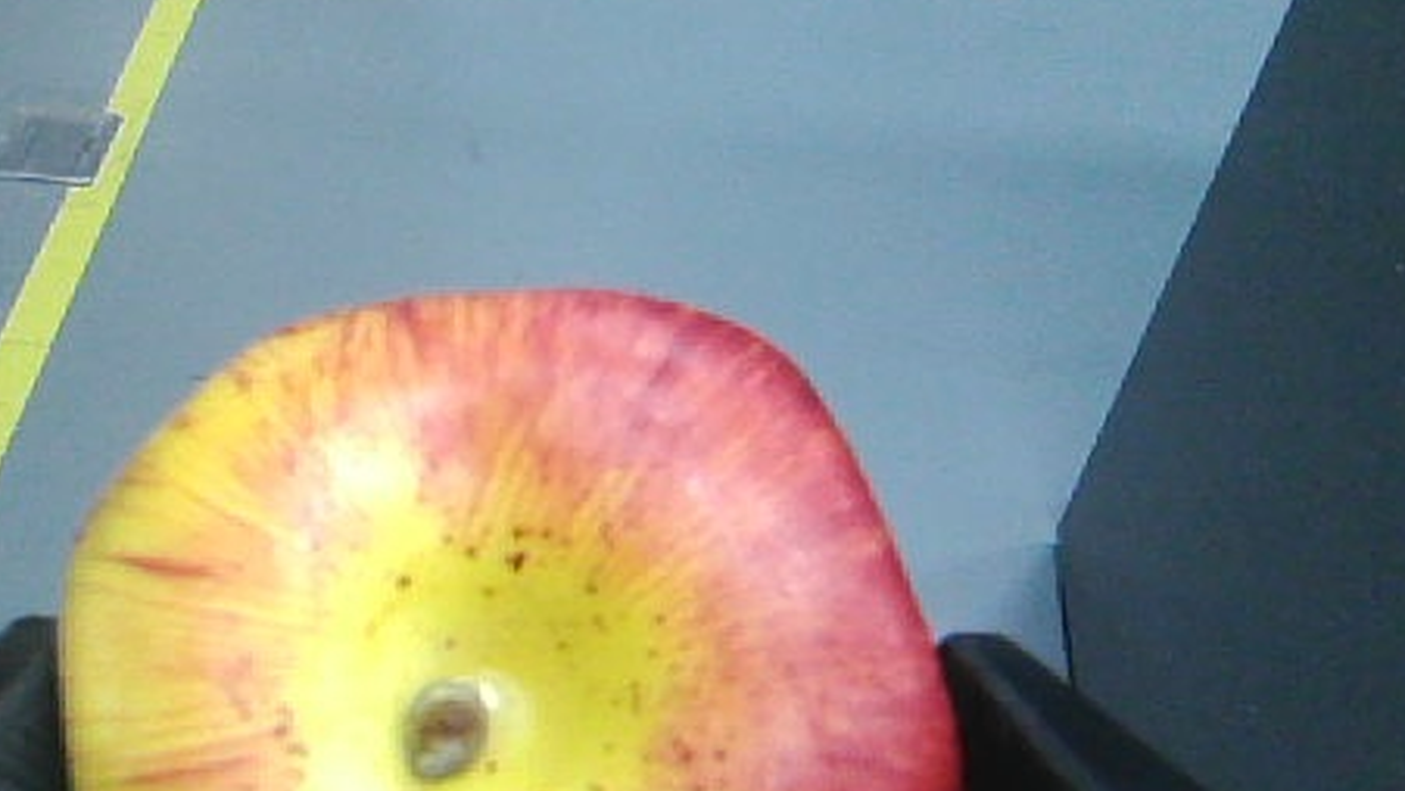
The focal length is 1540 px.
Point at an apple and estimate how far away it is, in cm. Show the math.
Position in the image: (512, 752)
Endpoints: (66, 719), (951, 719)
Size in pixels = 951 - 66 = 885 px
Actual size ≈ 6.0 cm
Distance = focal length × actual size / size in pixels = 1540 × 6.0 / 885 = 10.4 cm
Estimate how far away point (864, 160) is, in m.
1.66
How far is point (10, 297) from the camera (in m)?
1.56
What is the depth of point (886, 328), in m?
1.50
